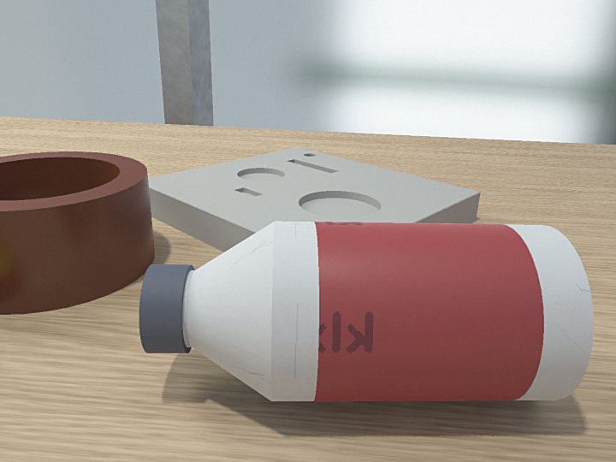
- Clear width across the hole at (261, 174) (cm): 3
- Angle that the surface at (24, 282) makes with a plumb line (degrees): 0
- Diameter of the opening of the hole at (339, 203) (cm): 5
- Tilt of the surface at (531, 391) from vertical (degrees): 26
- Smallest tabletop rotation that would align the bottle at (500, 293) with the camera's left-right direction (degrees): 2
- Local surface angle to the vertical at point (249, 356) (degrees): 2
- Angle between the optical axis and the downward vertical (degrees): 68
